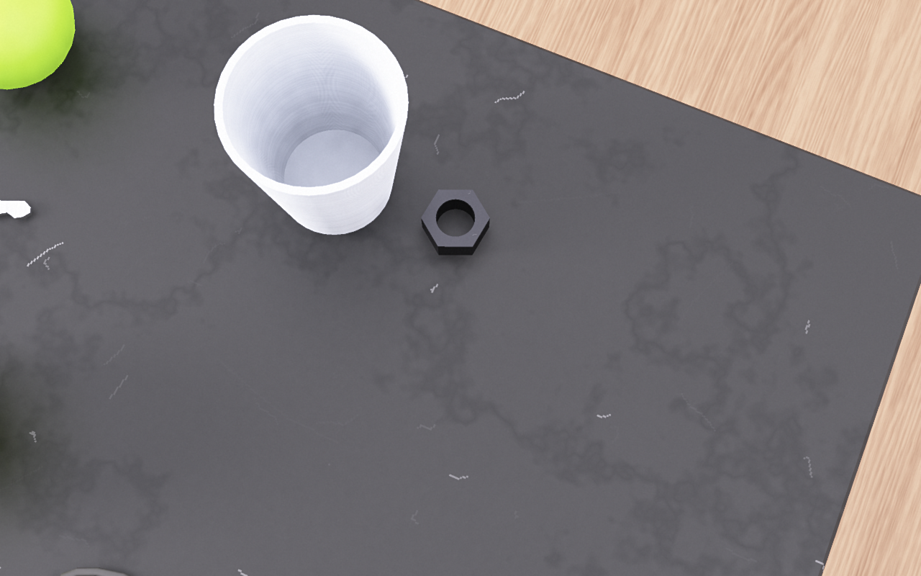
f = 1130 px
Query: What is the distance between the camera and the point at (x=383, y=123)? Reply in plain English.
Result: Roughly 47.4 cm from the viewpoint.
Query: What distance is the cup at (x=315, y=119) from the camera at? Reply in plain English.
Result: I'd say 49.7 cm.
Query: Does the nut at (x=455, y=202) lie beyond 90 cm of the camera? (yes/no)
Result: No.
